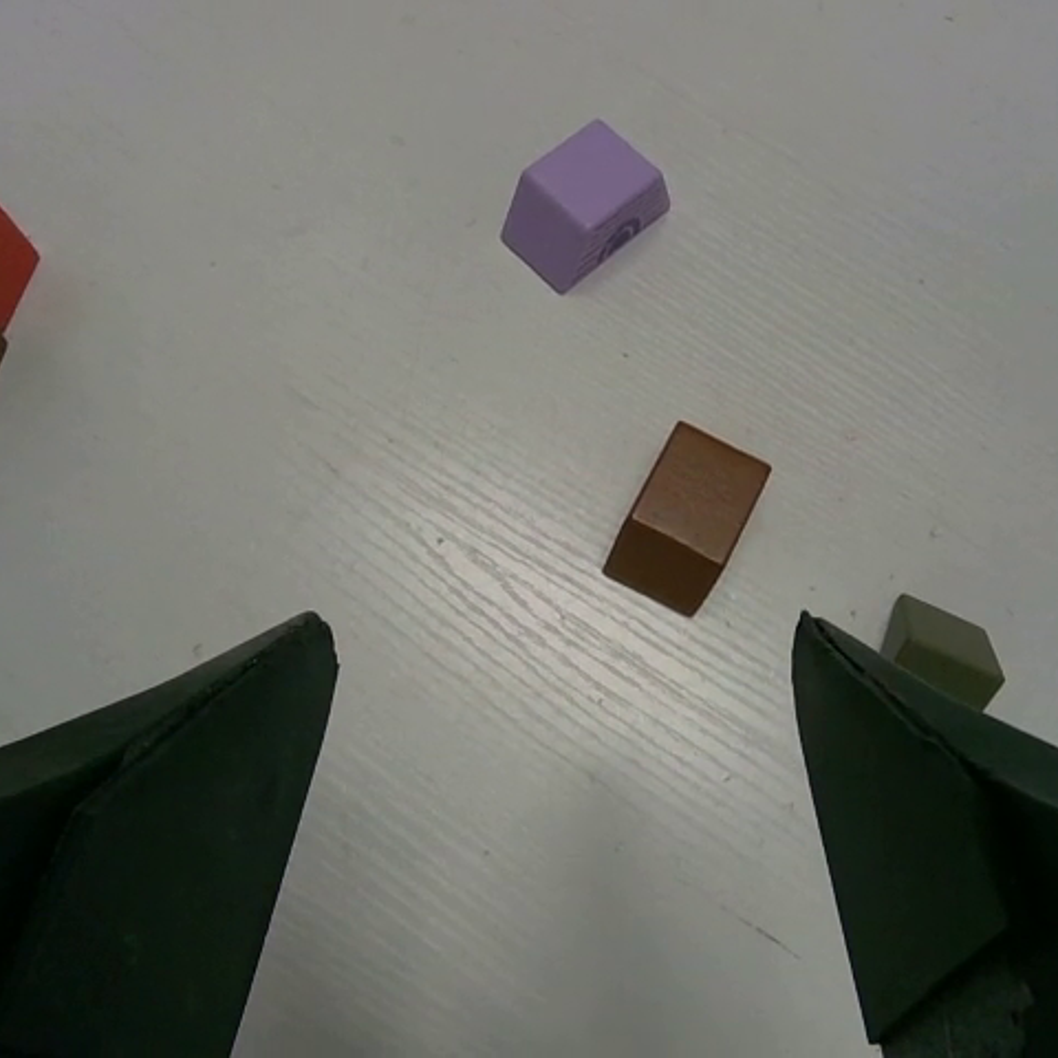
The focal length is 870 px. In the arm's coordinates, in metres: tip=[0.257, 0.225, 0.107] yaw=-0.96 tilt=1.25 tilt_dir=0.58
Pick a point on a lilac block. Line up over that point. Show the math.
Lilac block: pixel (585, 206)
Spot straight below the gripper: (543, 722)
Offset right in the picture ≈ 0.007 m
Offset up in the picture ≈ 0.151 m
Picture right, in the arm's axes = (cos(yaw), sin(yaw)) = (cos(-0.96), sin(-0.96)) = (0.574, -0.819)
Picture up, in the arm's axes = (-sin(yaw), cos(yaw)) = (0.819, 0.574)
Move = offset right · picture right + offset up · picture up = 0.007 · (0.574, -0.819) + 0.151 · (0.819, 0.574) = (0.128, 0.081) m
Goal = tip + move = (0.257, 0.225) + (0.128, 0.081) = (0.385, 0.306) m
Distance to move = √(0.128² + 0.081²) = 0.151 m
Lined up before the move (within 0.02 m)? 0.151 ≥ 0.02, so no
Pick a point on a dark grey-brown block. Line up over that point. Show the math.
Dark grey-brown block: pixel (942, 649)
Spot straight below the gripper: (543, 722)
Offset right in the picture ≈ 0.107 m
Offset up in the picture ≈ 0.019 m
Picture right, in the arm's axes = (cos(yaw), sin(yaw)) = (cos(-0.96), sin(-0.96)) = (0.574, -0.819)
Picture up, in the arm's axes = (-sin(yaw), cos(yaw)) = (0.819, 0.574)
Move = offset right · picture right + offset up · picture up = 0.107 · (0.574, -0.819) + 0.019 · (0.819, 0.574) = (0.077, -0.077) m
Goal = tip + move = (0.257, 0.225) + (0.077, -0.077) = (0.334, 0.148) m
Distance to move = √(0.077² + (-0.077)²) = 0.109 m
Lined up before the move (within 0.02 m)? 0.109 ≥ 0.02, so no
